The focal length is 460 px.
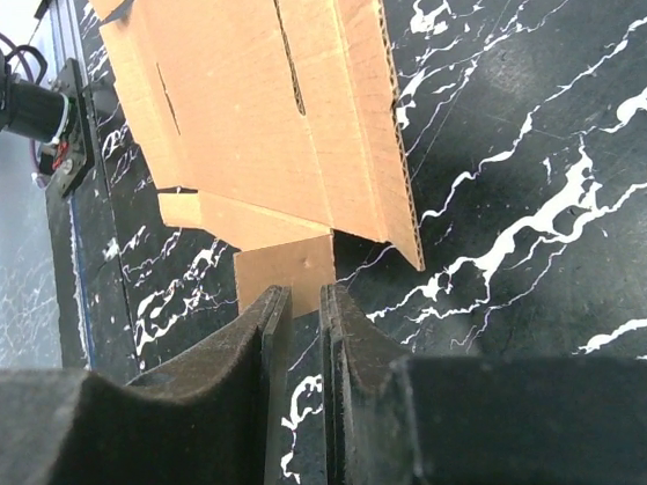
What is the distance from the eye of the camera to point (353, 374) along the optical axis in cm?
7.5

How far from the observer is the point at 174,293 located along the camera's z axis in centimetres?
34.9

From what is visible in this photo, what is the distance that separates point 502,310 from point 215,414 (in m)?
0.157

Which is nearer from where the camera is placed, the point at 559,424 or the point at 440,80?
the point at 559,424

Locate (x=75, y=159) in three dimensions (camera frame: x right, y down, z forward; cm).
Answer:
(-27.9, -9.4, 51.2)

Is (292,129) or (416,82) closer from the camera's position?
(292,129)

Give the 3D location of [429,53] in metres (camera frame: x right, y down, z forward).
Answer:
(0.056, -0.100, 0.239)

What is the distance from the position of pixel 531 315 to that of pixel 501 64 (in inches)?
4.61

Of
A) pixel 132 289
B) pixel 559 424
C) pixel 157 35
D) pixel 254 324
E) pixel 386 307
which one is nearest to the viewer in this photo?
pixel 559 424

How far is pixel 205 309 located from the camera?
320 mm

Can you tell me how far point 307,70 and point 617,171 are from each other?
0.125m

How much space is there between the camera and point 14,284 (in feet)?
1.934

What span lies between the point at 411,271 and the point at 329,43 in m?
0.123

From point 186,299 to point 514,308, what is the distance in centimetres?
23.3

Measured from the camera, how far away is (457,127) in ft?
0.725

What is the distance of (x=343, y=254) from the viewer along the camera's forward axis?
0.252m

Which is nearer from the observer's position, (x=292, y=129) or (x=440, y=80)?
(x=292, y=129)

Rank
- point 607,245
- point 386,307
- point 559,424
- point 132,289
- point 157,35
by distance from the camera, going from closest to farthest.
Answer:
point 559,424 → point 607,245 → point 386,307 → point 157,35 → point 132,289

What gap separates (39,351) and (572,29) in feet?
1.821

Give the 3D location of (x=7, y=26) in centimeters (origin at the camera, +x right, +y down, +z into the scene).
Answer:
(-50.4, -34.5, 72.2)

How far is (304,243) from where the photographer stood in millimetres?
159

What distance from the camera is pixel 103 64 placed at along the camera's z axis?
0.526m

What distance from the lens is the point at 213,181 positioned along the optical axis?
28.8cm
